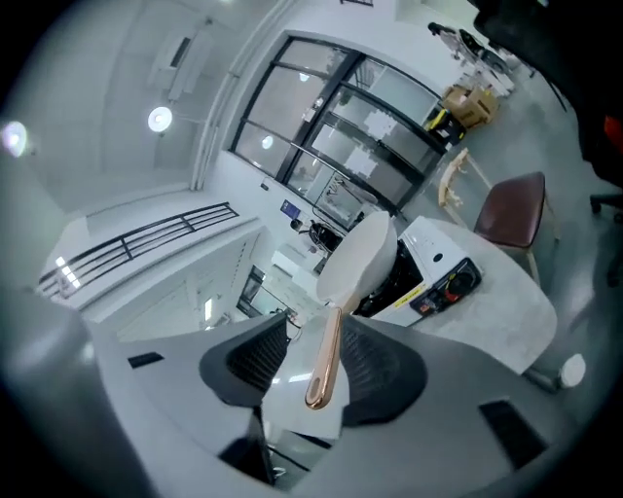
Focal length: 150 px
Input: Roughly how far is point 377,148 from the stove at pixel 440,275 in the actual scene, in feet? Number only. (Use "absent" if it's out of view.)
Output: 9.7
